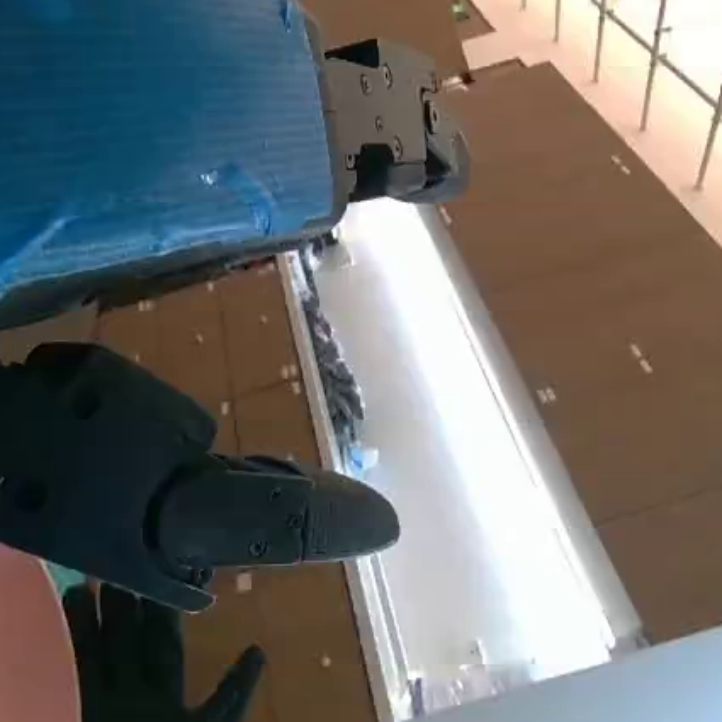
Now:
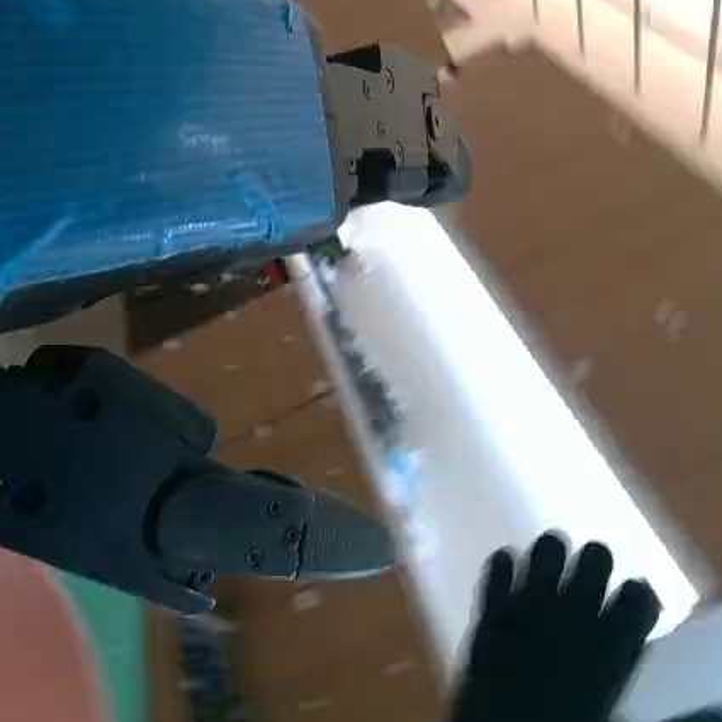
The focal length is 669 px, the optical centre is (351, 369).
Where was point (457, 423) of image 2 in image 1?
[420, 429]
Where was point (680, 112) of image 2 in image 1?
[681, 154]
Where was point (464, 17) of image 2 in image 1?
[484, 28]
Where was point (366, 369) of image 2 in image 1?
[337, 361]
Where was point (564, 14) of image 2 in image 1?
[583, 42]
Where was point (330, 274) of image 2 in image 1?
[314, 261]
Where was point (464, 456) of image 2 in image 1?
[422, 461]
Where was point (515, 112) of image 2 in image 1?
[522, 131]
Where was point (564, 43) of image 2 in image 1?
[579, 69]
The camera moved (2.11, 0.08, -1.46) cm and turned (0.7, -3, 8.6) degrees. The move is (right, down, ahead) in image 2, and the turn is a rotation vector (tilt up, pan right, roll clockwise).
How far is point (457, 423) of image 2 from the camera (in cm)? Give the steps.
Match in image 1: (420, 429)
Lens distortion: small
With the camera's turn undone = (420, 429) rotated by (-0.7, 3, -8.6) degrees = (464, 424)
Disparity in x = 464 − 457 = 7 px, too small to triangulate
Depth by eye ≈ 231.5 cm
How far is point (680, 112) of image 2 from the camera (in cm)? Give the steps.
Match in image 1: (681, 154)
Lens distortion: small
With the camera's turn undone = (681, 154) rotated by (-0.7, 3, -8.6) degrees = (688, 107)
Disparity in x = 688 − 680 = 8 px, too small to triangulate
Depth by eye ≈ 301.2 cm
